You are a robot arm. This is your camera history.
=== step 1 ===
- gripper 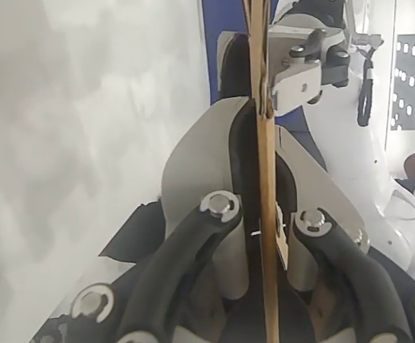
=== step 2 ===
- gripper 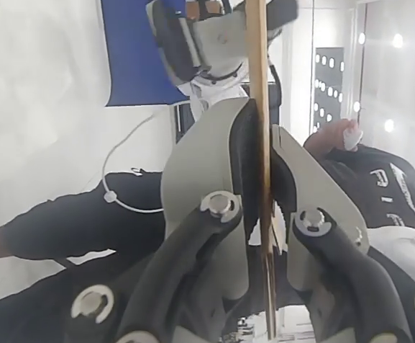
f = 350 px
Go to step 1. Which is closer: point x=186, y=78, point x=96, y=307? Point x=96, y=307
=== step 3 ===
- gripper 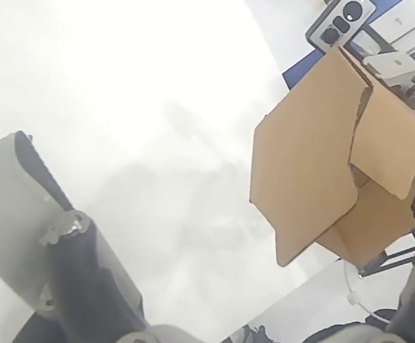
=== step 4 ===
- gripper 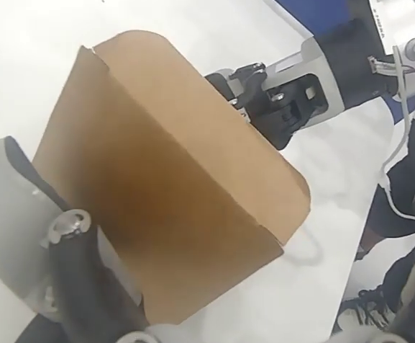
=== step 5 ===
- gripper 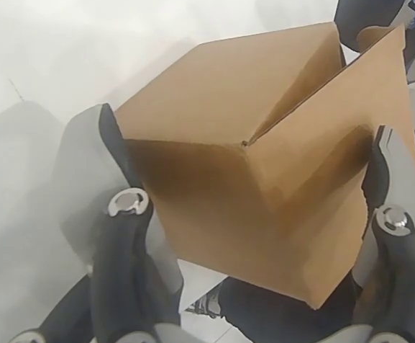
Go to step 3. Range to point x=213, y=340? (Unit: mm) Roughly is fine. Around 333 mm
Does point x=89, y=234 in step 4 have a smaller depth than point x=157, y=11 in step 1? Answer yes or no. Yes
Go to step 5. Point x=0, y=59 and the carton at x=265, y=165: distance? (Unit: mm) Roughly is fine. Around 97 mm
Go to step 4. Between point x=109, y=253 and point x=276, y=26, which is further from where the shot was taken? Point x=276, y=26
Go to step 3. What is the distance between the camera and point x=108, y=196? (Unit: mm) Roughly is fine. Around 329 mm
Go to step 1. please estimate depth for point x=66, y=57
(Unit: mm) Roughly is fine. Around 245 mm
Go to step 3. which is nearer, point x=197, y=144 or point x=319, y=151 Point x=319, y=151
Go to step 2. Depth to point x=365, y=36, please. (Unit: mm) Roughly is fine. Around 7429 mm
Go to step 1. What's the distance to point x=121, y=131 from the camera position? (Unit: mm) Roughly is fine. Around 317 mm
